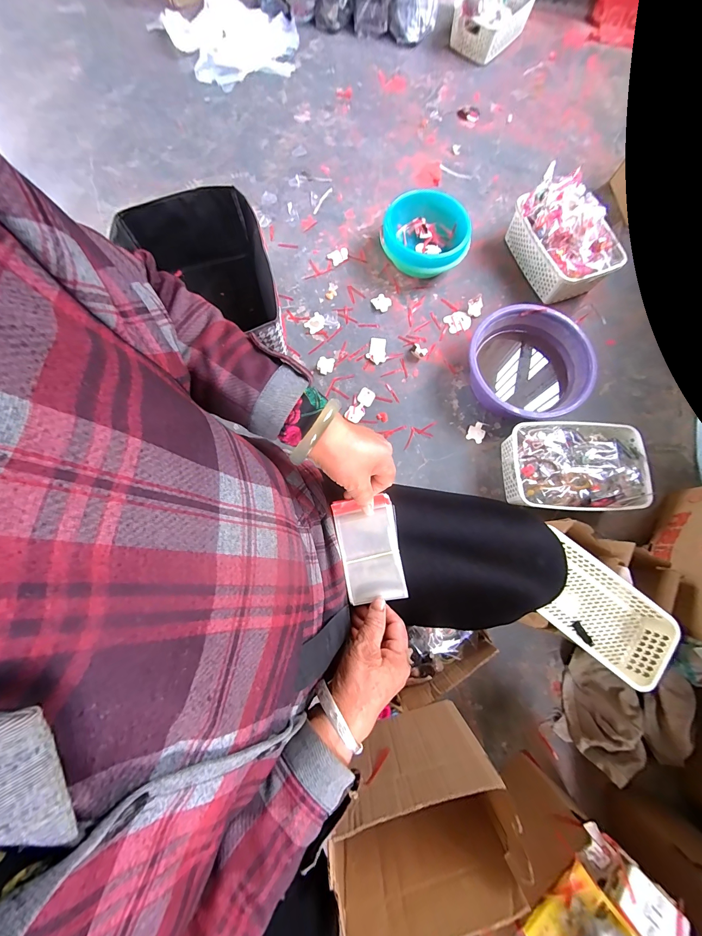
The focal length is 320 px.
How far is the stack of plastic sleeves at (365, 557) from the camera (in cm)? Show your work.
Endpoints: (349, 500), (367, 604)
Physical size ≈ 11.7 cm
Apparent size = √((367 - 349)² + (604 - 500)²) = 106 px
Depth = focal length × physical size / apparent size = 320 × 11.7 / 106 = 35.3 cm
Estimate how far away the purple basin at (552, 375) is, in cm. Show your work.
Endpoints: (469, 364), (597, 364)
Physical size ≈ 32.1 cm
Apparent size = 597 - 469 = 128 px
Depth = focal length × physical size / apparent size = 320 × 32.1 / 128 = 80.2 cm
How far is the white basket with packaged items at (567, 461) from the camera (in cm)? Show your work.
Endpoints: (501, 465), (649, 466)
Physical size ≈ 34.8 cm
Apparent size = √((649 - 501)² + (466 - 465)²) = 148 px
Depth = focal length × physical size / apparent size = 320 × 34.8 / 148 = 75.2 cm
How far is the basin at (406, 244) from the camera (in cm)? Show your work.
Endpoints: (379, 233), (471, 233)
Physical size ≈ 25.6 cm
Apparent size = 471 - 379 = 92 px
Depth = focal length × physical size / apparent size = 320 × 25.6 / 92 = 89.0 cm
